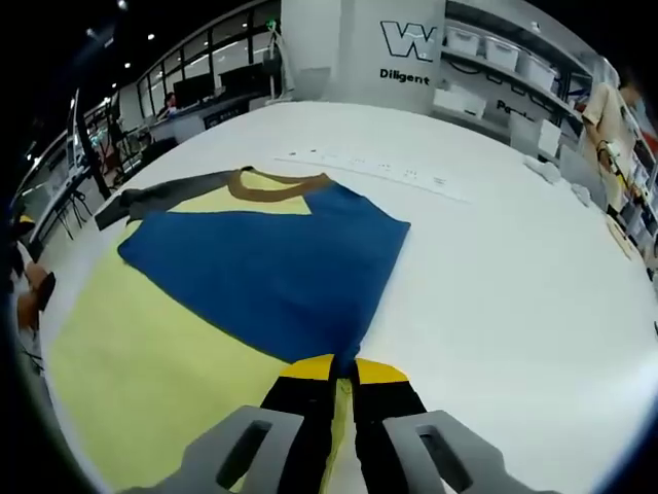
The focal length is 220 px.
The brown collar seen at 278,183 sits 24.7cm from the camera.
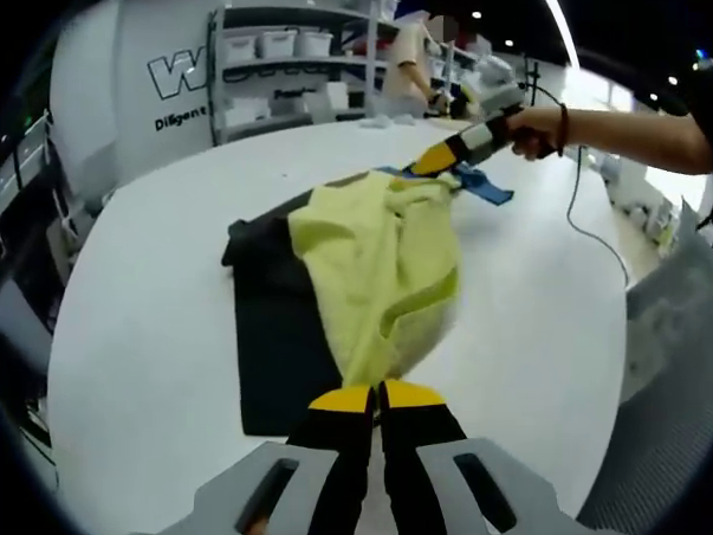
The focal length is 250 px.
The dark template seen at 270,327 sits 18.3cm from the camera.
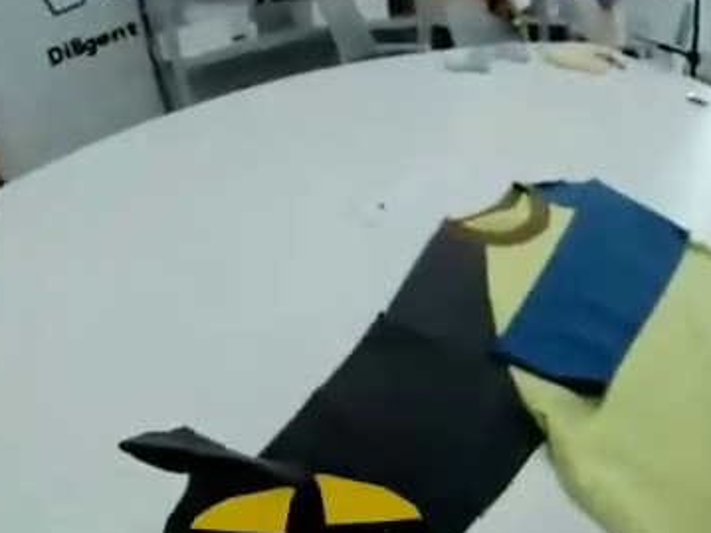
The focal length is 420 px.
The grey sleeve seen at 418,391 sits 25.2cm from the camera.
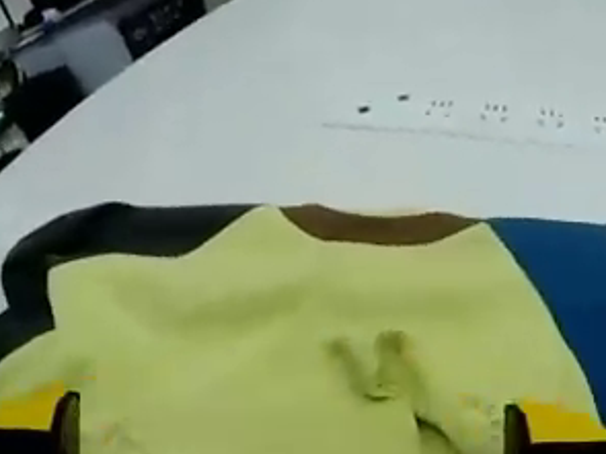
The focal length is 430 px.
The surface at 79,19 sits 188.2cm from the camera.
